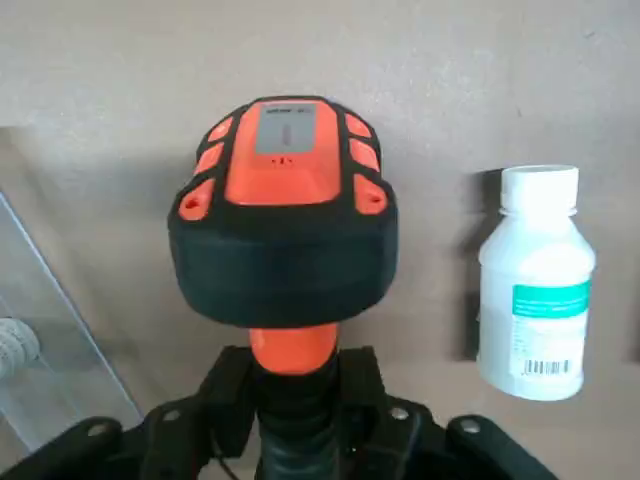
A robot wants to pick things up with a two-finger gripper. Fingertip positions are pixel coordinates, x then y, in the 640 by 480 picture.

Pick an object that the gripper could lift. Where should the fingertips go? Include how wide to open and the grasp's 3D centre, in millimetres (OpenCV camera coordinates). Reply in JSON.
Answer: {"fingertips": [[448, 354], [583, 224]], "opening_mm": 88, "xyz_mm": [92, 24, 186]}

